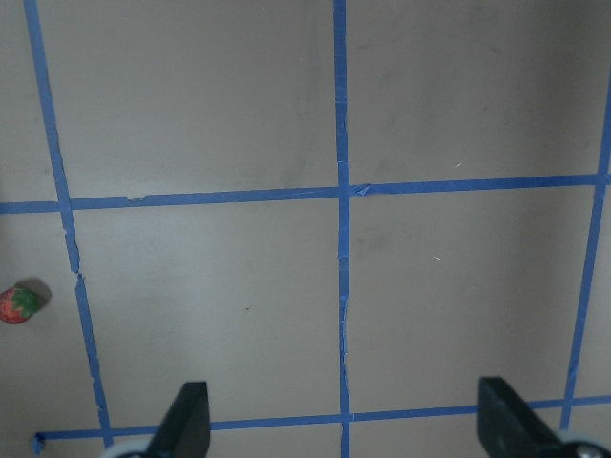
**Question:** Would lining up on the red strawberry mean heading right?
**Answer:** no

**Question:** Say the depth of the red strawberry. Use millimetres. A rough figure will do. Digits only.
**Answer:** 379

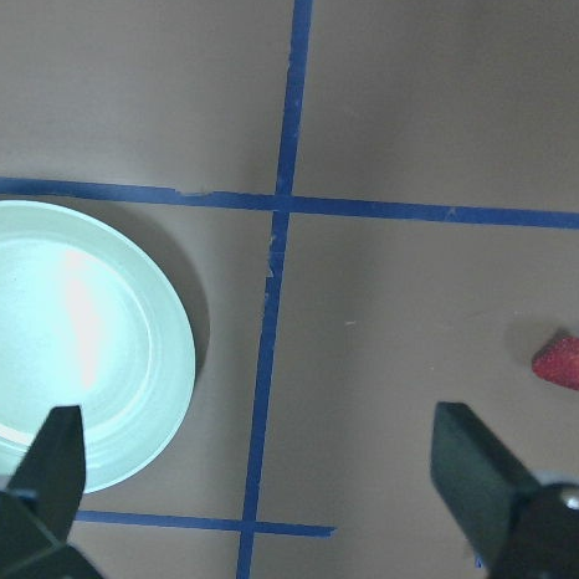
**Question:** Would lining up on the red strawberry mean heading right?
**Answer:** yes

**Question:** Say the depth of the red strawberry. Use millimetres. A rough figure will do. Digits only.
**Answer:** 345

